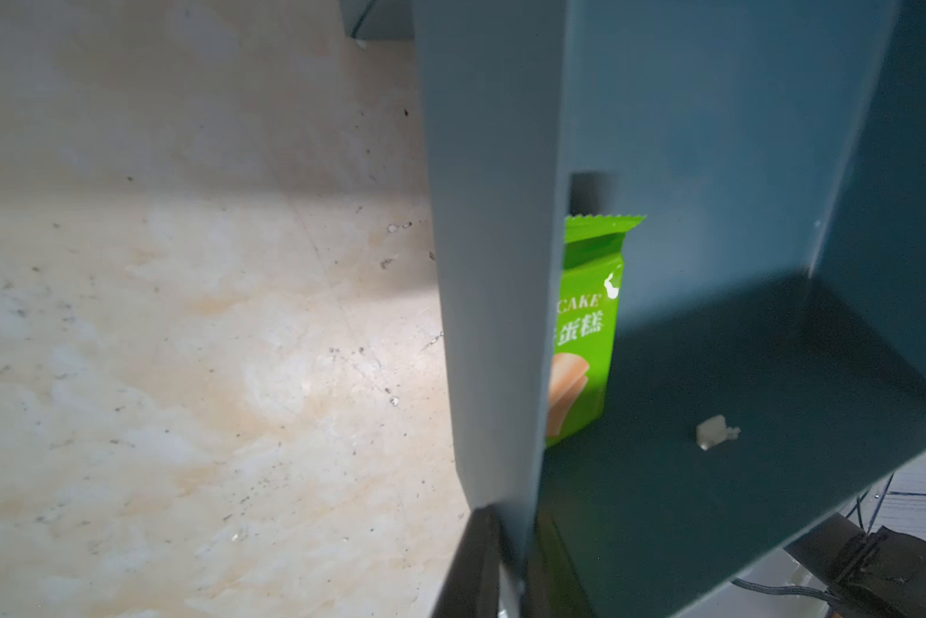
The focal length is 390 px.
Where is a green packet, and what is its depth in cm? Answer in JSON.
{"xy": [597, 233], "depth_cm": 9.9}
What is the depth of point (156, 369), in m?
0.15
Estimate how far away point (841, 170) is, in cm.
15.0
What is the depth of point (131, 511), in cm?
15.8
